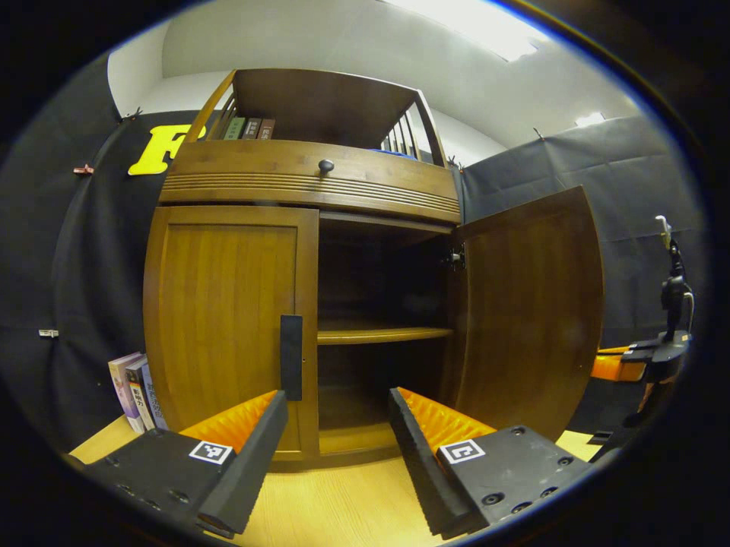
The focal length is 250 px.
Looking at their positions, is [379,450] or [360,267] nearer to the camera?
[379,450]

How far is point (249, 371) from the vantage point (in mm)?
312

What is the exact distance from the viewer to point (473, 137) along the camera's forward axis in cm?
187.9

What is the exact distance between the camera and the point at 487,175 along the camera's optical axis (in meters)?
1.23

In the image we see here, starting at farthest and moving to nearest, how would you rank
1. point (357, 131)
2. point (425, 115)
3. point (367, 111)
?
point (357, 131) > point (367, 111) > point (425, 115)

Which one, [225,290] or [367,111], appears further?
[367,111]

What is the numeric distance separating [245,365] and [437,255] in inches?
17.93

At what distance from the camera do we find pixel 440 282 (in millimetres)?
516

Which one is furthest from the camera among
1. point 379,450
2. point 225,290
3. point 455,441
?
point 379,450

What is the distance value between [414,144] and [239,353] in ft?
2.51

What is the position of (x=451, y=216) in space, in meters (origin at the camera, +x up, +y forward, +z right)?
(0.131, 0.466, 0.179)

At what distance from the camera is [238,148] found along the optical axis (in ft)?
1.15

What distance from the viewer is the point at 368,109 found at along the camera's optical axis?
695mm

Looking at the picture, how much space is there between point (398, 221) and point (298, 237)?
19.1cm

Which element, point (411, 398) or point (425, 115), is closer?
point (411, 398)

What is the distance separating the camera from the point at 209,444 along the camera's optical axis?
0.195ft

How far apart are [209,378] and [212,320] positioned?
11.0cm

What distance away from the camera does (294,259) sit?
35.9cm

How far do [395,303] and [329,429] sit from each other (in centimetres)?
43.1

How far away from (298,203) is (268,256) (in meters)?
0.11

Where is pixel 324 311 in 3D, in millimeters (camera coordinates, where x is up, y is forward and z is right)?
(-132, 719, -122)

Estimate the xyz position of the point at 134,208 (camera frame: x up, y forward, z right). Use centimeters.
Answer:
(28.1, 54.9, -82.0)

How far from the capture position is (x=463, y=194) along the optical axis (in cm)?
132.2
